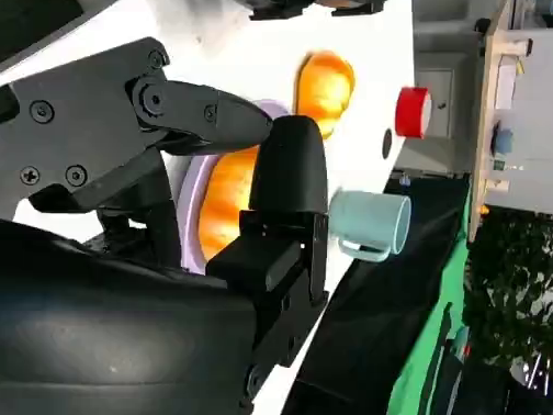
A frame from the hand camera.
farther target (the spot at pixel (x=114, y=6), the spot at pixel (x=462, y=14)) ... spot at pixel (x=462, y=14)
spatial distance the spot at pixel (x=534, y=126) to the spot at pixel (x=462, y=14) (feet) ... 2.3
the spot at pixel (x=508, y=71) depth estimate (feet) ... 6.8
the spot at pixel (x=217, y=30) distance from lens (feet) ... 1.1
